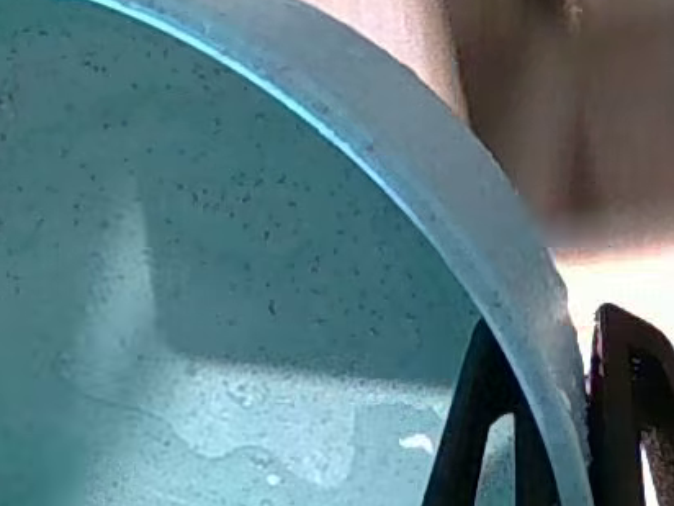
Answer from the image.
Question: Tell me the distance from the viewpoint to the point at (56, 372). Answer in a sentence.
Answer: Seen from the camera, the point at (56, 372) lies at a depth of 19.1 cm.

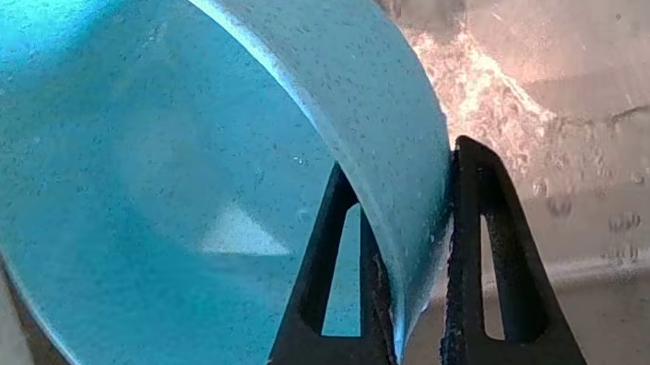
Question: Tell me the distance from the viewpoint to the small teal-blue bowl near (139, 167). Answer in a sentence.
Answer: Seen from the camera, the small teal-blue bowl near (139, 167) lies at a depth of 20.7 cm.

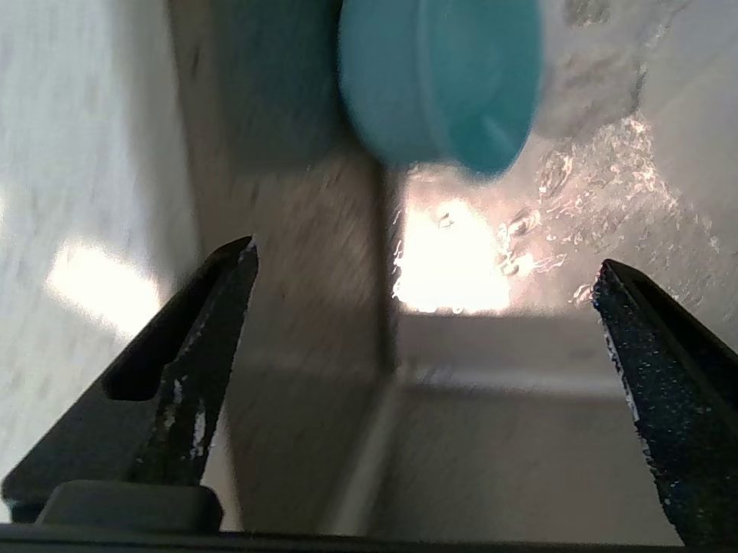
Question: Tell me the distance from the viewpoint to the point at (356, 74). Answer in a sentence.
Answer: Seen from the camera, the point at (356, 74) lies at a depth of 17.8 cm.

